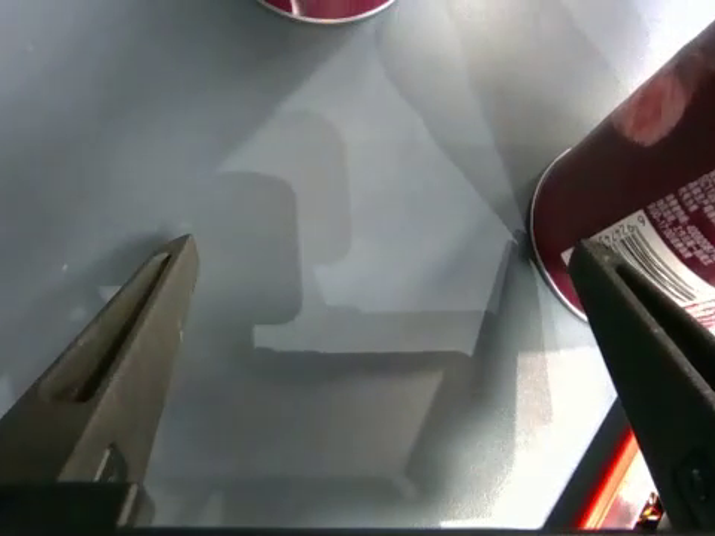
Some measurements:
depth at the spot at x=525, y=378: 142 mm
greater camera distance (the spot at x=392, y=395, the spot at x=623, y=191): the spot at x=392, y=395
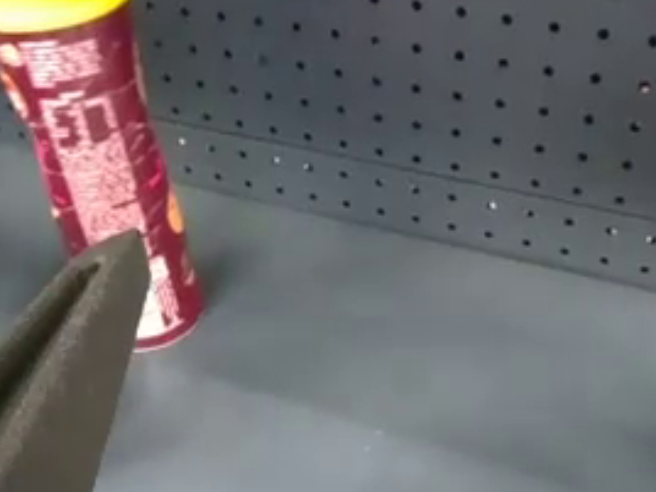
depth at the spot at x=625, y=130: 430 mm
greater camera distance (the spot at x=488, y=331, the spot at x=605, y=15): the spot at x=488, y=331
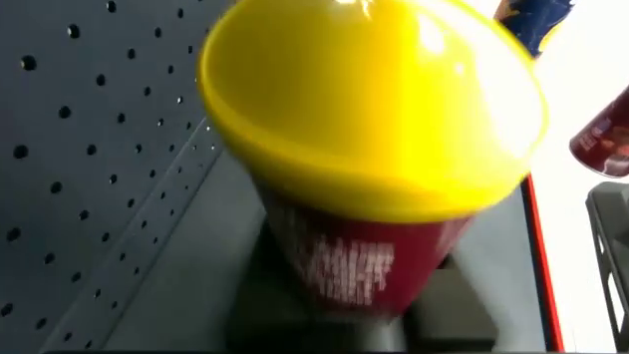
depth at the spot at x=22, y=205: 145 mm
greater camera distance (the spot at x=53, y=278, the spot at x=160, y=154): the spot at x=160, y=154
